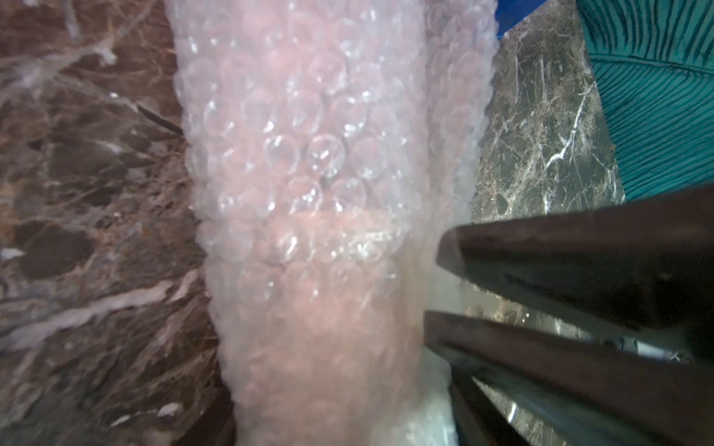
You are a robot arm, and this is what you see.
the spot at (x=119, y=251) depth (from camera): 8.2 cm
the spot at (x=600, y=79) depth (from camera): 39.2 cm
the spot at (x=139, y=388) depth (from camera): 8.3 cm
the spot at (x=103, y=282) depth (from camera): 8.0 cm
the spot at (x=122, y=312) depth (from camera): 8.2 cm
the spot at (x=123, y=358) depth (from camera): 8.1 cm
